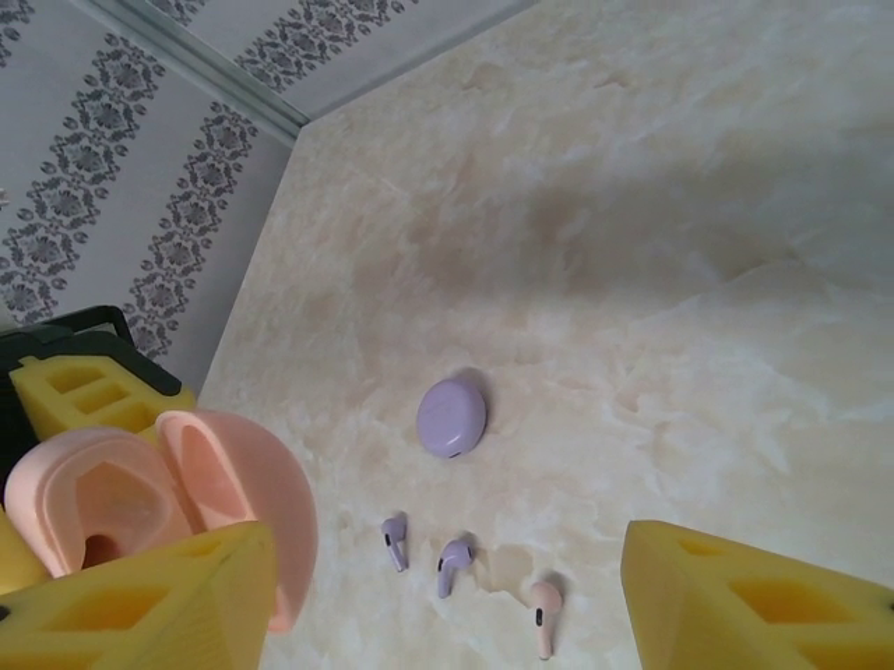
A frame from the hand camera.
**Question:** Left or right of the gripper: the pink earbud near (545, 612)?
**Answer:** right

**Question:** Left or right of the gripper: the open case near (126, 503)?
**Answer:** left

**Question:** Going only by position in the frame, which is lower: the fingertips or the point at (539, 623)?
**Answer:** the point at (539, 623)

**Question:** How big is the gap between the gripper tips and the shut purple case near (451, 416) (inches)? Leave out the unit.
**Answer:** 9.3

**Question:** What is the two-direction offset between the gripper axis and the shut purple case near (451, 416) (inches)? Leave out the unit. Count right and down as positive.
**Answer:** [0.1, 4.4]

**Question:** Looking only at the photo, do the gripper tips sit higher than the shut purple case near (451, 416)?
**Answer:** no

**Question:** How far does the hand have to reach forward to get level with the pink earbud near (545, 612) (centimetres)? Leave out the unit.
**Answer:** 10.7

